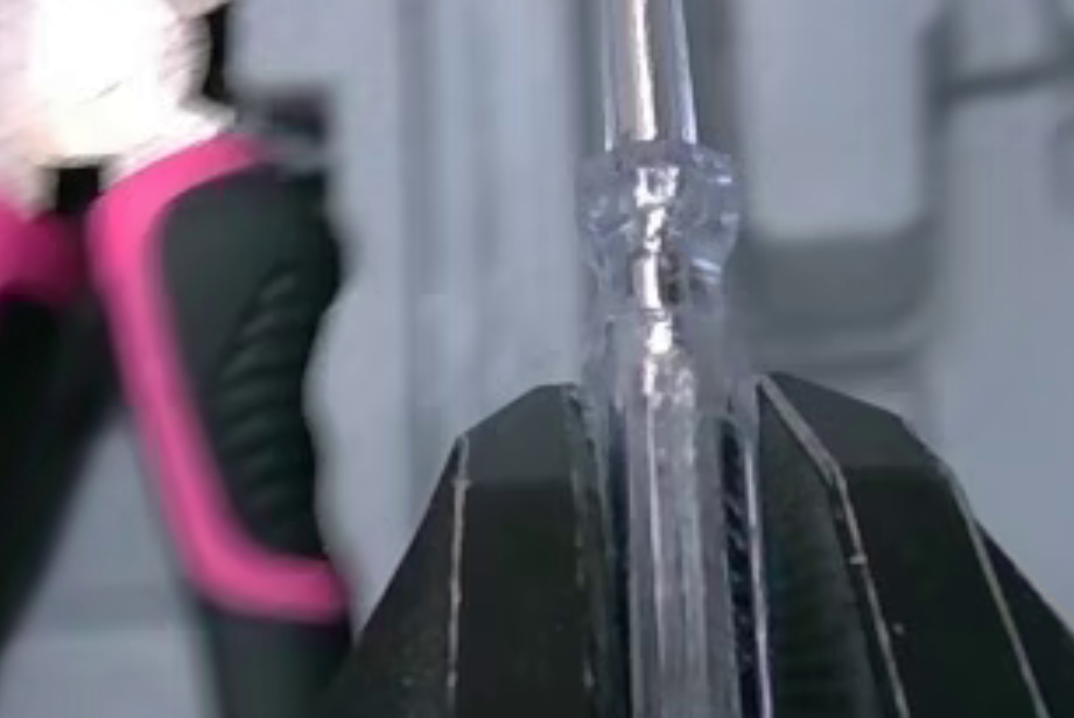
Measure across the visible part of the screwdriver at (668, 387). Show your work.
Actual span: about 1.3 cm
Edges: (585, 393), (752, 382)
Apparent span = sqrt((752 - 585)^2 + (393 - 382)^2) = 167 px
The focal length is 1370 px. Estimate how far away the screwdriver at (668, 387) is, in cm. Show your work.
Distance from the camera = focal length * actual span / apparent span = 1370 * 1.3 / 167 = 10.7 cm
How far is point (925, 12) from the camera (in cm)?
11.9
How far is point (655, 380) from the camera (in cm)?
10.5
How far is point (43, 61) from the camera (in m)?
0.132
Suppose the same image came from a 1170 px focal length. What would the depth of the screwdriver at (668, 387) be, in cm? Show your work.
Distance from the camera = focal length * actual span / apparent span = 1170 * 1.3 / 167 = 9.1 cm
